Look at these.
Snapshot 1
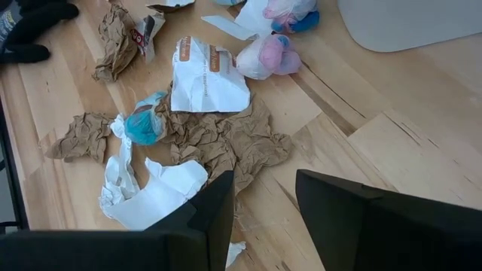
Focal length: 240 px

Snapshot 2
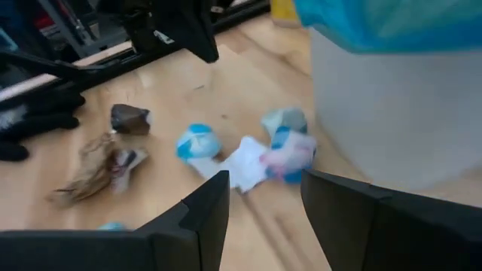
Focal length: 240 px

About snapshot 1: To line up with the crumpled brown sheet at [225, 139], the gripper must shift left.
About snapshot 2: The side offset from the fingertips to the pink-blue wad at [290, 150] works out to 3 cm to the right.
